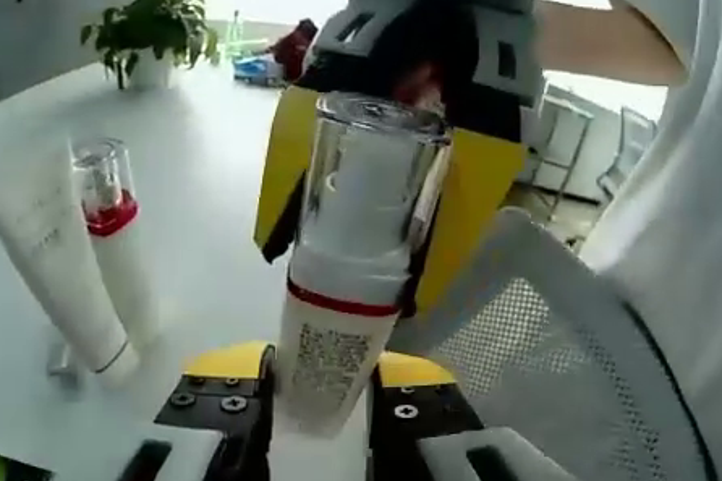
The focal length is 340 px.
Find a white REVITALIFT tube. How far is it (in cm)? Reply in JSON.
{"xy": [377, 148], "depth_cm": 6.2}
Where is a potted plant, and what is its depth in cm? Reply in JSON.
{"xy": [154, 34], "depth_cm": 74.3}
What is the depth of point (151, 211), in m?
0.40
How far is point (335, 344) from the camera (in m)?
0.08
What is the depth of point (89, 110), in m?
0.69
